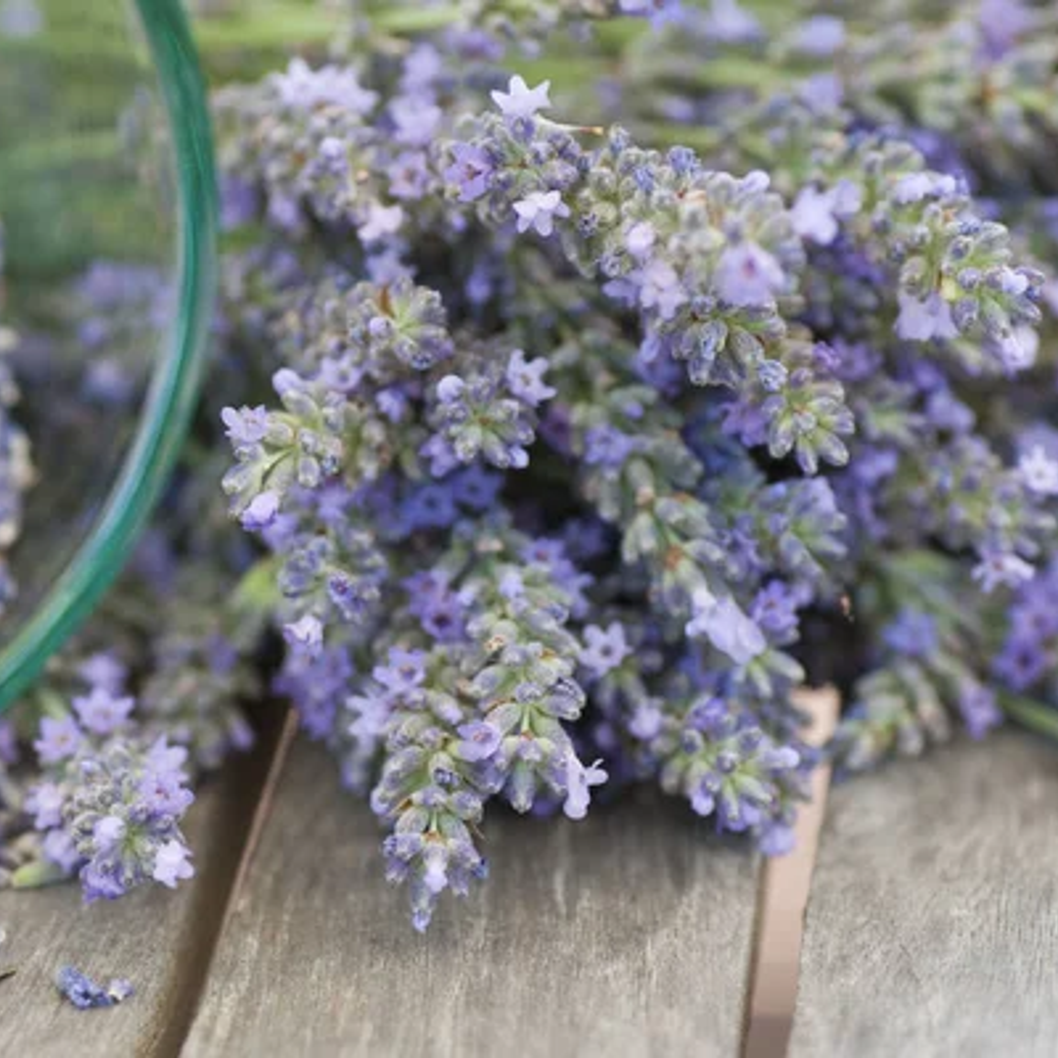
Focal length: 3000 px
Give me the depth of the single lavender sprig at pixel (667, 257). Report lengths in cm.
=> 31.6 centimeters.
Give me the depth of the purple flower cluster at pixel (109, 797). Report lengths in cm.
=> 33.6 centimeters.
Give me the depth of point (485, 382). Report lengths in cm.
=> 33.6 centimeters.
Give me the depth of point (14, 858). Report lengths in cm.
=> 35.3 centimeters.
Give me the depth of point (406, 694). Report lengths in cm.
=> 34.0 centimeters.
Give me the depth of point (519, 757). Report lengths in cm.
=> 32.5 centimeters.
